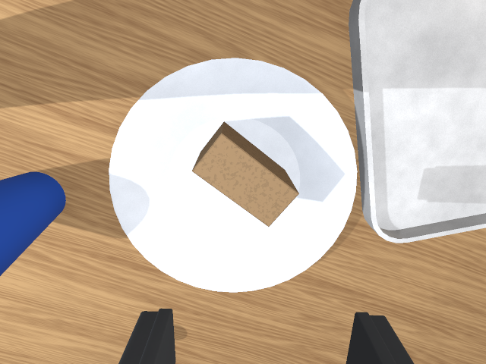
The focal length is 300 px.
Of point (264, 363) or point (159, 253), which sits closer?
point (159, 253)

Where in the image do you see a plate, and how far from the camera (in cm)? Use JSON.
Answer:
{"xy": [200, 213], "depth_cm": 29.5}

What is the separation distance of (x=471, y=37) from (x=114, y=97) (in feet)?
1.018

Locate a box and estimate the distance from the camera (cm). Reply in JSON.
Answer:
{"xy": [245, 174], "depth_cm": 21.5}

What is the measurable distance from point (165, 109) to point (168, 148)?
0.036 metres

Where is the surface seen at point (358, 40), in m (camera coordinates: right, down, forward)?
(0.092, -0.113, 0.235)

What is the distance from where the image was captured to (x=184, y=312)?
13.31 inches

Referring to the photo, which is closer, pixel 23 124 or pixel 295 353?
pixel 23 124

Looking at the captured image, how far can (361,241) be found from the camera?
0.316m

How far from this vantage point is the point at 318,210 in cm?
28.8

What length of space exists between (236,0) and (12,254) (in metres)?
0.254

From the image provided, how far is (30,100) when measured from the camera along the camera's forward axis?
0.850 feet

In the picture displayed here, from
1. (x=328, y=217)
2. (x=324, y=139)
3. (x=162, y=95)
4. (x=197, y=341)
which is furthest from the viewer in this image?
(x=197, y=341)

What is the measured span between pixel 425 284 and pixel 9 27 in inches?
18.62

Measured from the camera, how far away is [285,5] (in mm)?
242

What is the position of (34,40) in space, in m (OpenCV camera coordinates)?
(-0.171, -0.116, 0.244)

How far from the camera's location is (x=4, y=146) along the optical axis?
271mm

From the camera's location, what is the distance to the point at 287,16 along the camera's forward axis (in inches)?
9.65

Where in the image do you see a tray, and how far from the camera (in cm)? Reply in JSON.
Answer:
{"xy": [420, 115], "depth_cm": 27.2}

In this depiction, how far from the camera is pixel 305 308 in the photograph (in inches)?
13.45
